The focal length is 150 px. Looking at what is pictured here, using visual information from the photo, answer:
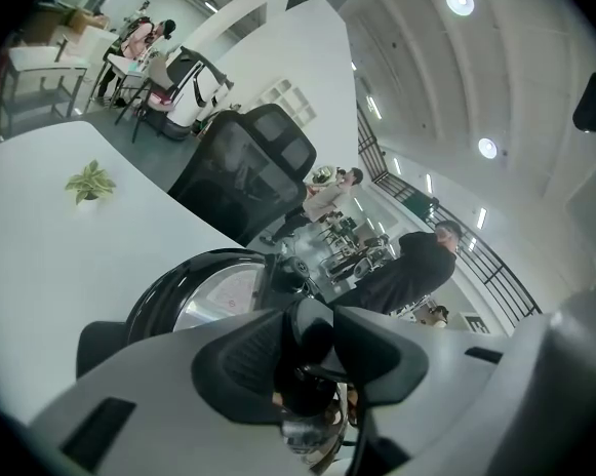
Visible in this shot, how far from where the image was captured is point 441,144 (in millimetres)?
3912

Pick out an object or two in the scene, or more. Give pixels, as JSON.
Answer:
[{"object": "dark rounded handle", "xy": [309, 333]}]

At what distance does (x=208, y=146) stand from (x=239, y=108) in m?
3.016

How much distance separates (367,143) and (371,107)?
1.505 metres

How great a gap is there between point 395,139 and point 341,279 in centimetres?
639.2

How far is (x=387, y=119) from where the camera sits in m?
4.870

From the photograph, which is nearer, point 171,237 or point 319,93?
point 171,237

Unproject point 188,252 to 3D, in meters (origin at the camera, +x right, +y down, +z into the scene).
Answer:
(-0.272, 0.038, 0.344)

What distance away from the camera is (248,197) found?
702 millimetres

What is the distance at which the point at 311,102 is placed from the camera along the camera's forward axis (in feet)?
8.858

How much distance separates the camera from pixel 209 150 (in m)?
0.561

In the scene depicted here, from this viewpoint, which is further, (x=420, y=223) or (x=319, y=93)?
(x=420, y=223)

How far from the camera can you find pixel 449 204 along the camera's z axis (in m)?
4.158

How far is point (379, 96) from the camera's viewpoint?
14.292 feet

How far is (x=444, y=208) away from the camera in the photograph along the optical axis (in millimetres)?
4357

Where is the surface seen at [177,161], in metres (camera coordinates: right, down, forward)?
(-1.622, -1.003, 1.672)

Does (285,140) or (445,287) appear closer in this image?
(285,140)

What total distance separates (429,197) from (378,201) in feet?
7.064
